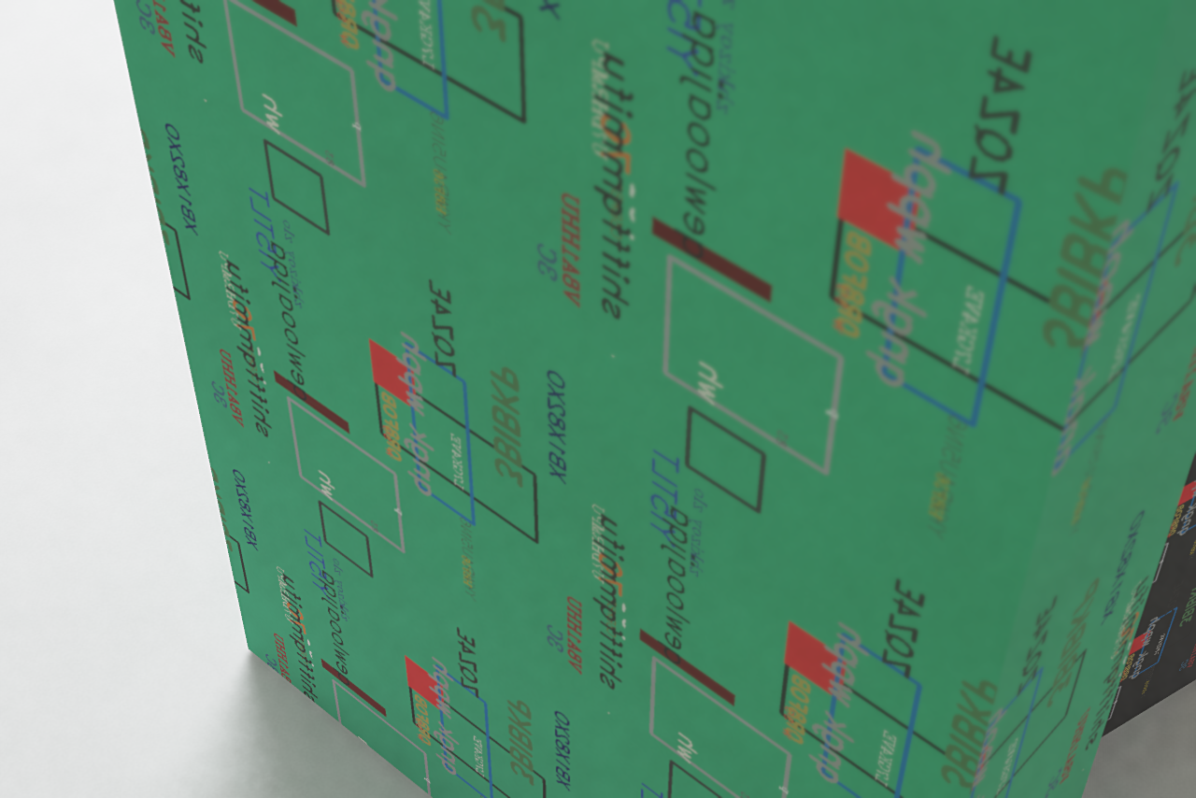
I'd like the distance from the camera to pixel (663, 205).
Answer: 27.6 cm
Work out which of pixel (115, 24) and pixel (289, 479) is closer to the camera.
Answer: Pixel (289, 479)
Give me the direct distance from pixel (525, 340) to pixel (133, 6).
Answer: 9.6 cm
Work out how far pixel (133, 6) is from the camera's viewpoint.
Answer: 34.8 cm
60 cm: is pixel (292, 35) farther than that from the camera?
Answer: No
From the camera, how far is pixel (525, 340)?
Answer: 32.1 cm
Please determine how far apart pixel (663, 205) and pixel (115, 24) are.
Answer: 44.3 cm
